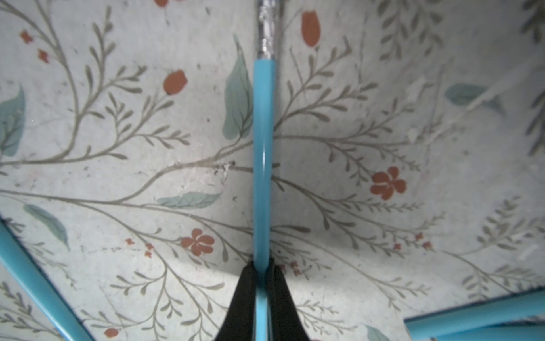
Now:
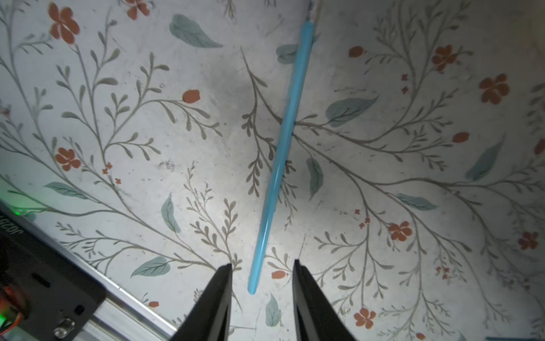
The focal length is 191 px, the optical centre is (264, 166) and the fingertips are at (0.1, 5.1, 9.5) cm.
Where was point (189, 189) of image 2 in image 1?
out of view
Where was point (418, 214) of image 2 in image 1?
[203, 214]
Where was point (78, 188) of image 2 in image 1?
out of view
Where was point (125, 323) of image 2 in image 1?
out of view
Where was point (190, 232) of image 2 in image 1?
out of view
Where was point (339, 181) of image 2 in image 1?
[78, 216]
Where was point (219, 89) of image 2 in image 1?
out of view
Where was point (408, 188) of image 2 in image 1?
[165, 187]
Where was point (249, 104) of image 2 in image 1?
out of view
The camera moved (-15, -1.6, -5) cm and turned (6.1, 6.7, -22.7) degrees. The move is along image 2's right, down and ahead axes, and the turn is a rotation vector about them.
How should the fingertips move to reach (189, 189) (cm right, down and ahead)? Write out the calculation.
Match in image 1: out of view, so can't triangulate
Depth by eye: about 13.2 cm
Right of the camera = (x - centre x) * depth / focal length = (189 - 264) * 13.2 / 191 = -5.2 cm
Down from the camera = (y - centre y) * depth / focal length = (189 - 166) * 13.2 / 191 = 1.6 cm
Offset = (right, down, depth) - fingertips = (-5.2, 1.6, 13.2) - (0.1, 5.1, 9.5) = (-5.3, -3.5, 3.7) cm
Would closing now pinch that exact spot? no
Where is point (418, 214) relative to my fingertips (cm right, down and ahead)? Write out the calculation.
Match in image 1: (203, 214)
Lens distortion: small
Corrected for the turn = (203, 214) rotated by (-6.1, -6.7, 22.7) degrees = (156, 204)
Shift in x = 156 - 418 = -262 px
Pixels from centre = 156 - 264 = -108 px
Depth = (focal length * move right - pixels from centre * move ahead) / shift = (191 * (-15) - (-108) * (-5)) / (-262) = (-2865 - 540) / (-262) = -3405 / (-262) = 13.0 cm
Right of the camera: about 10.5 cm
Down from the camera: about 3.0 cm
Offset = (right, down, depth) - fingertips = (10.5, 3.0, 13.0) - (0.1, 5.1, 9.5) = (10.4, -2.1, 3.5) cm
Would closing now pinch that exact spot? no
